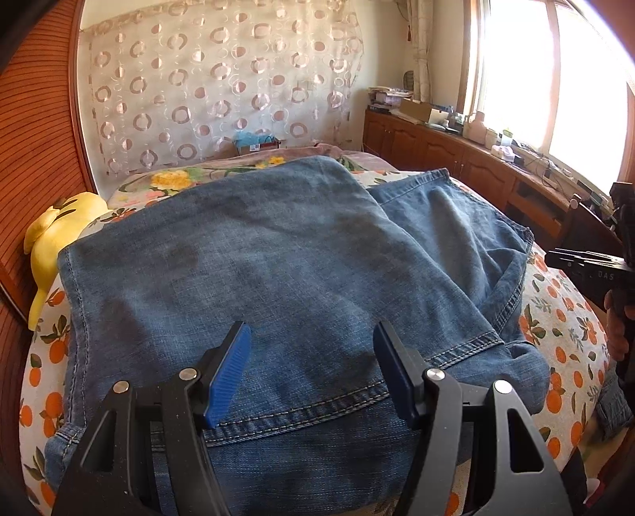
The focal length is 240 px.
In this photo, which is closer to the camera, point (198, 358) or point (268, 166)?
point (198, 358)

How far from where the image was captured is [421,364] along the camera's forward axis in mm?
78

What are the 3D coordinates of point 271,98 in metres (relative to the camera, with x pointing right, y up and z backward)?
(-0.309, 1.282, -1.528)

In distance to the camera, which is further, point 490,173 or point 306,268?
point 490,173

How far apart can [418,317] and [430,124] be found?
5.691 ft

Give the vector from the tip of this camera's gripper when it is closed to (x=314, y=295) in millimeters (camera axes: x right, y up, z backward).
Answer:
(2, 19, -9)

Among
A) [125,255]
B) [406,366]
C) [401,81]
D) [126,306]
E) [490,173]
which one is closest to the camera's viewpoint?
[406,366]

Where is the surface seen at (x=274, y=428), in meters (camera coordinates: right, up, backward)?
(-0.015, -0.065, -0.083)

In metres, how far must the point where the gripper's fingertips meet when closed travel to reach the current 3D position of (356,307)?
0.03

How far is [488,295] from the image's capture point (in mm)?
171

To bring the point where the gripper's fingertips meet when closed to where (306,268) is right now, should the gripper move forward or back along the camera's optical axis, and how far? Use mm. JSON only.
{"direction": "forward", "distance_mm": 25}

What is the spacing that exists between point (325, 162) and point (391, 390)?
20.1 centimetres

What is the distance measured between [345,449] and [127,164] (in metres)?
2.11

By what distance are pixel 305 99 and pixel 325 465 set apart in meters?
2.06

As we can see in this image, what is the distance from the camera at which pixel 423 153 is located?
1416 mm

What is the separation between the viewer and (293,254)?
16.3 centimetres

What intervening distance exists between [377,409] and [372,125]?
2.17 m

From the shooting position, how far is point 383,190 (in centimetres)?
28.6

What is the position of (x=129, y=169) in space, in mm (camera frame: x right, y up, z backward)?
(-1412, 756, -1396)

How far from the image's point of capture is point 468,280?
0.595 ft

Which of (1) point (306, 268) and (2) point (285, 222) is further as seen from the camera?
(2) point (285, 222)

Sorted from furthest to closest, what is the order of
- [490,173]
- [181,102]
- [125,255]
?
[181,102]
[490,173]
[125,255]

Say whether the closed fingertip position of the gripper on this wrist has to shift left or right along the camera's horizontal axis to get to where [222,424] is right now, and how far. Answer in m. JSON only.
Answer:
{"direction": "left", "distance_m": 0.036}

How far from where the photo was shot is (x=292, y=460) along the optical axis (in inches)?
2.93

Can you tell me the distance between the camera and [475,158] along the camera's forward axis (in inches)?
42.15

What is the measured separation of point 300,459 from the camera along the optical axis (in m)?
0.07

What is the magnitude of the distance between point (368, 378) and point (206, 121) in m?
1.93
